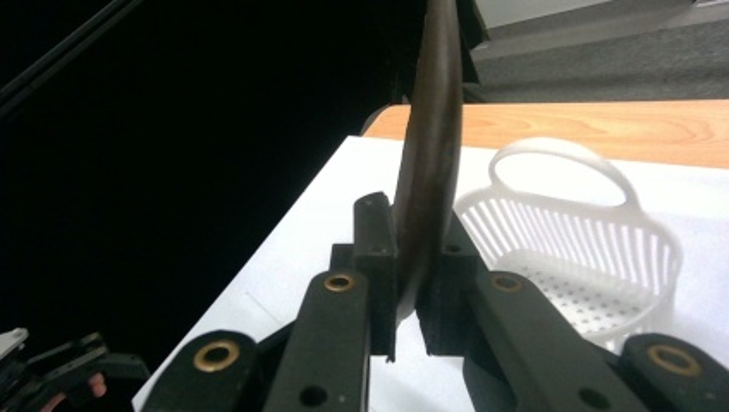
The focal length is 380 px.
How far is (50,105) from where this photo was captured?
2.847 ft

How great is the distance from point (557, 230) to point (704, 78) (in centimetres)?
116.1

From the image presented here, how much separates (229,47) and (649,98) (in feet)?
4.027

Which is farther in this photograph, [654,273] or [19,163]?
[19,163]

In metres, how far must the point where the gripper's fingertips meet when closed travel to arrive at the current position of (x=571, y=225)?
0.186

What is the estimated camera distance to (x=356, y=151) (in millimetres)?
592

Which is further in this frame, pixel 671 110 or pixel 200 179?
pixel 200 179

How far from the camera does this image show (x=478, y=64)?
65.87 inches

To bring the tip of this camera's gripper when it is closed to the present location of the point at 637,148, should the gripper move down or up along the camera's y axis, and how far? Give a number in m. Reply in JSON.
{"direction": "up", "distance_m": 0.061}

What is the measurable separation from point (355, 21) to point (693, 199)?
1.253m

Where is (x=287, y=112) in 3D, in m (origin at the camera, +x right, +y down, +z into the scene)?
(-0.252, -0.309, 1.240)

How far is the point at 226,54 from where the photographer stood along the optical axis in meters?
1.080

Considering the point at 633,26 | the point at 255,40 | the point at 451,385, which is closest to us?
the point at 451,385

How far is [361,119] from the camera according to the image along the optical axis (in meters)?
1.453

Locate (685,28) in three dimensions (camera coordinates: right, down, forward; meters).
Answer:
(1.003, -0.554, 1.161)

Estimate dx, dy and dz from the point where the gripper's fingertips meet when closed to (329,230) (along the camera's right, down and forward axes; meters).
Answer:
(-0.056, 0.028, 0.393)

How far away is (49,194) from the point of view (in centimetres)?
89.6

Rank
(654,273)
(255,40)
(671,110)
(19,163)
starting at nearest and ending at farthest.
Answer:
(654,273) < (671,110) < (19,163) < (255,40)

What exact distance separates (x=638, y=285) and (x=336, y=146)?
1.212 m

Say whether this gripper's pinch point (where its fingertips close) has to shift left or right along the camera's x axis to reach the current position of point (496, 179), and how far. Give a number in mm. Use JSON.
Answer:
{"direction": "right", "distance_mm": 83}

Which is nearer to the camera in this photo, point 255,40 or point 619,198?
point 619,198

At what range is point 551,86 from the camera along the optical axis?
1332 mm

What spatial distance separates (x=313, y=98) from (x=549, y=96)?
0.823m

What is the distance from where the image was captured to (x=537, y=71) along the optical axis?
1423 millimetres

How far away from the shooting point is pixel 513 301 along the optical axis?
0.067 m

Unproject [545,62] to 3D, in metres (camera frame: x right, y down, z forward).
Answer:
(0.700, -0.551, 1.431)

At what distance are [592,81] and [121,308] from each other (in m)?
1.616
